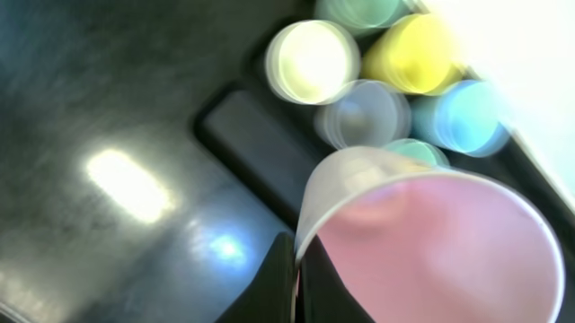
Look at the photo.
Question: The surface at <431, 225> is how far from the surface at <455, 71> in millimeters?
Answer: 222 millimeters

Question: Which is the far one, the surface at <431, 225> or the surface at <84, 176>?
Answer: the surface at <84, 176>

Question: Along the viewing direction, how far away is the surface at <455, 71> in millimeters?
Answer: 283 millimeters

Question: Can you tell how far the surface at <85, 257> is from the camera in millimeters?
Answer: 325 millimeters

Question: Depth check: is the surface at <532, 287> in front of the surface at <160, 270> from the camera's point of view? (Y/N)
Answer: Y

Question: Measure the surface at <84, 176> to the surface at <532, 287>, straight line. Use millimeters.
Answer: 372 millimeters

